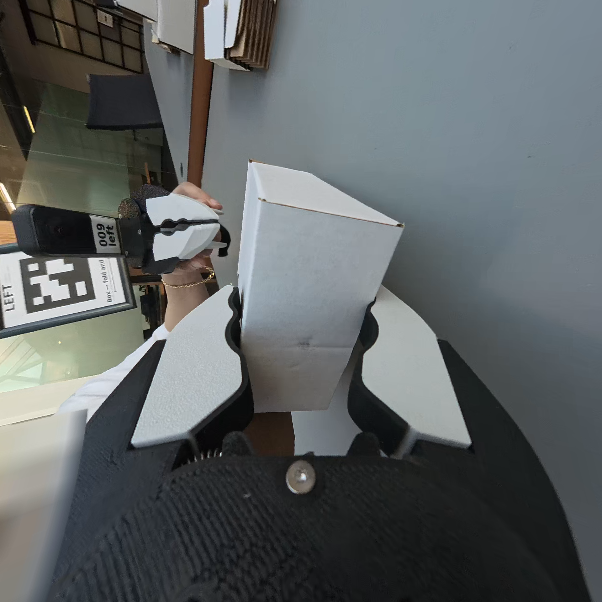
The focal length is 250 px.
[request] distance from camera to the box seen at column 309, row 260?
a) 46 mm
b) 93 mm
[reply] b) 93 mm
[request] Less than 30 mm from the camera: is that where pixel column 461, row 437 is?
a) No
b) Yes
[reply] a) No
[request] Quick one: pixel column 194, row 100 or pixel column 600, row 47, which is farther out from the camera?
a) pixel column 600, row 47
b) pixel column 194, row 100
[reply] b) pixel column 194, row 100
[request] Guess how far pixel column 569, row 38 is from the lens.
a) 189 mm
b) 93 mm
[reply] b) 93 mm
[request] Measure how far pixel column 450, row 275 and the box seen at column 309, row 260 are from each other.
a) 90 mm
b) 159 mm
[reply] a) 90 mm
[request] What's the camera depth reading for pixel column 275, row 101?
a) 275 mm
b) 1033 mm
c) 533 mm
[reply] a) 275 mm
